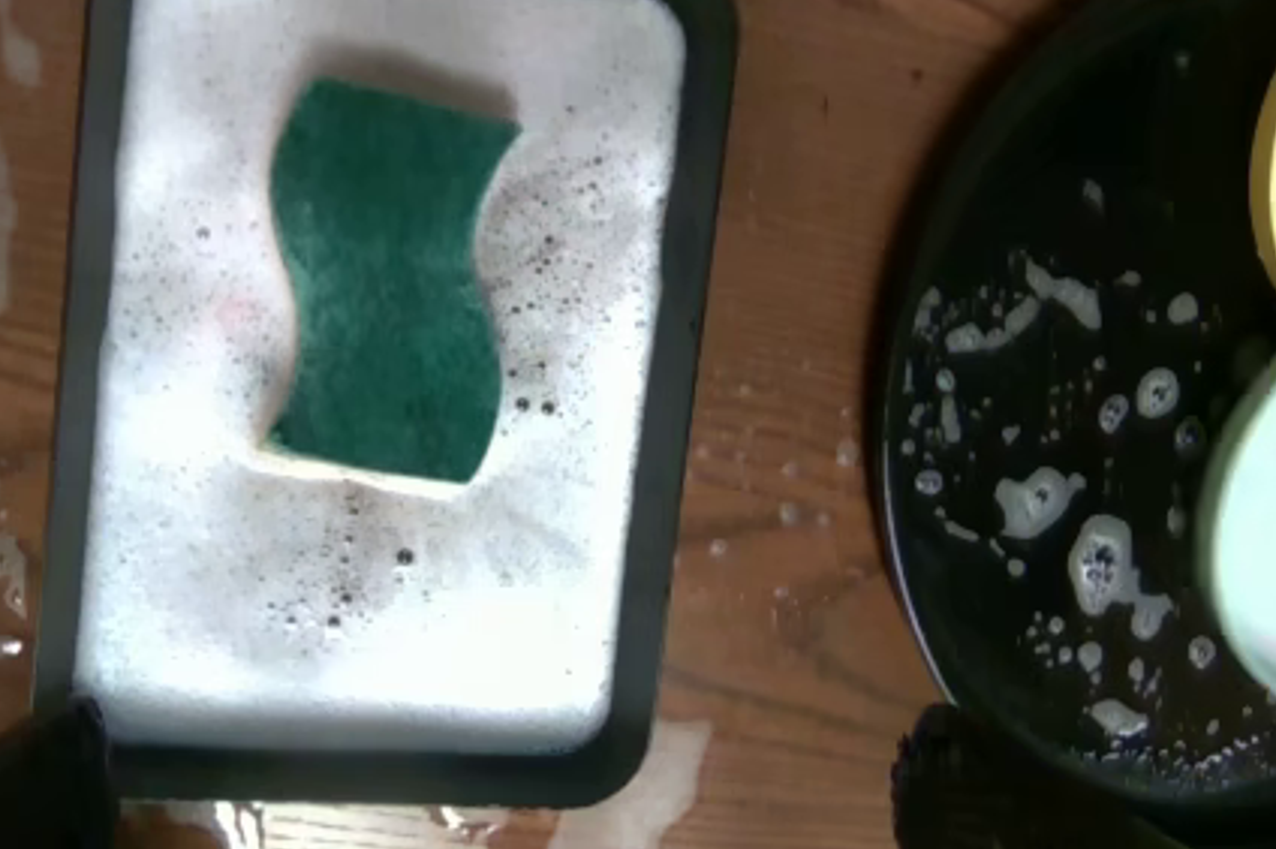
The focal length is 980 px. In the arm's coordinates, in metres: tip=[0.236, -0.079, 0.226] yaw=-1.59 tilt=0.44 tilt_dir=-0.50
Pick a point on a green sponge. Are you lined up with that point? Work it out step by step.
Green sponge: pixel (395, 272)
Spot straight below the gripper: (359, 474)
Error right in the image ≈ 0.011 m
Error up in the image ≈ 0.061 m
Image right, in the arm's axes = (cos(yaw), sin(yaw)) = (cos(-1.59), sin(-1.59)) = (-0.019, -1.000)
Image up, in the arm's axes = (-sin(yaw), cos(yaw)) = (1.000, -0.019)
Move = error right × image right + error up × image up = 0.011 × (-0.019, -1.000) + 0.061 × (1.000, -0.019) = (0.061, -0.012) m
Target = tip + move = (0.236, -0.079) + (0.061, -0.012) = (0.297, -0.091) m
Length of the move = √(0.061² + (-0.012)²) = 0.062 m
Lined up (within 0.02 m)? 0.062 ≥ 0.02, so no
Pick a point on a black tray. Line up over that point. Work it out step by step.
Black tray: pixel (1042, 380)
Spot straight below the gripper: (359, 474)
Error right in the image ≈ 0.256 m
Error up in the image ≈ 0.028 m
Image right, in the arm's axes = (cos(yaw), sin(yaw)) = (cos(-1.59), sin(-1.59)) = (-0.019, -1.000)
Image up, in the arm's axes = (-sin(yaw), cos(yaw)) = (1.000, -0.019)
Move = error right × image right + error up × image up = 0.256 × (-0.019, -1.000) + 0.028 × (1.000, -0.019) = (0.023, -0.257) m
Target = tip + move = (0.236, -0.079) + (0.023, -0.257) = (0.259, -0.336) m
Length of the move = √(0.023² + (-0.257)²) = 0.258 m
Already lined up (within 0.02 m)? 0.258 ≥ 0.02, so no
